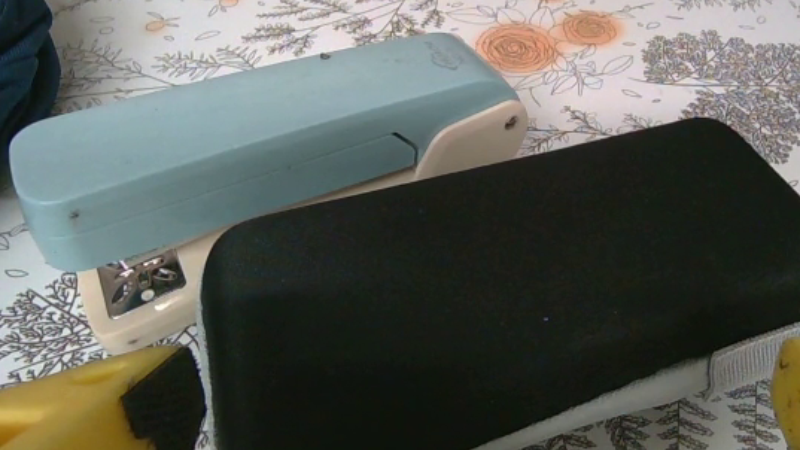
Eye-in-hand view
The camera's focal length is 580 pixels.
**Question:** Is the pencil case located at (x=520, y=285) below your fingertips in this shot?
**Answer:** no

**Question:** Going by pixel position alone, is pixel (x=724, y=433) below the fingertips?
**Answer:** yes

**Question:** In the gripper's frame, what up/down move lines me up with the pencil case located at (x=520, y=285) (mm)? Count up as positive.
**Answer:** -21

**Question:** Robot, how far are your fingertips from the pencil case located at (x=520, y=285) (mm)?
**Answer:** 54

